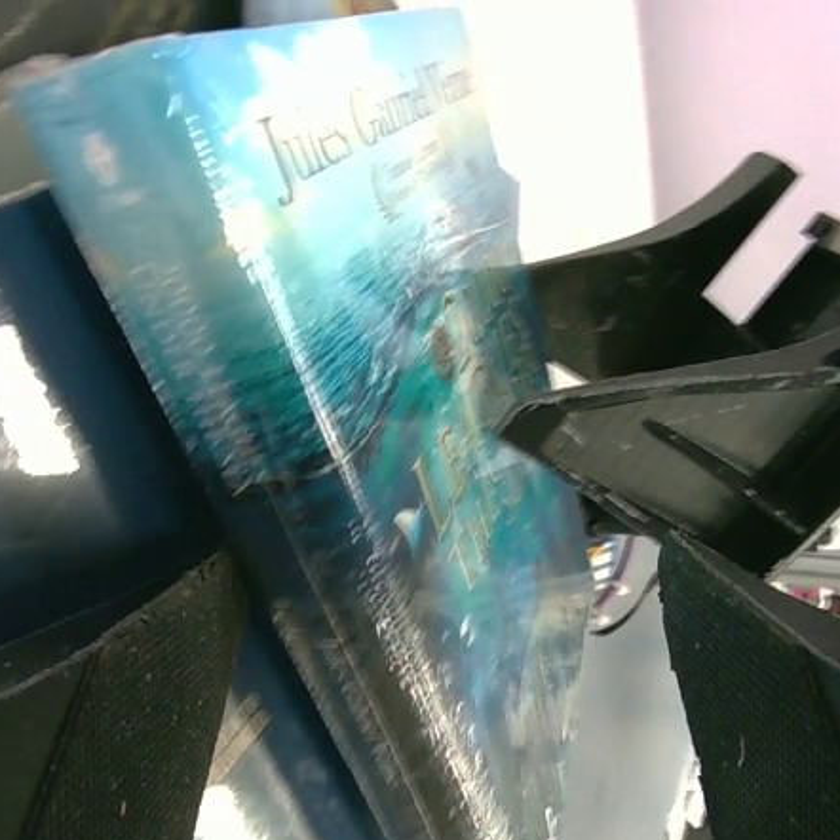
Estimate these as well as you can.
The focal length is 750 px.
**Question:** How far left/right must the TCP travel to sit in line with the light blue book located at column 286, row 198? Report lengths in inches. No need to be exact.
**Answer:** 1 inch left

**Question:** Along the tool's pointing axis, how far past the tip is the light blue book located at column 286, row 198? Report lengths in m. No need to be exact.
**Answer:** 0.02 meters

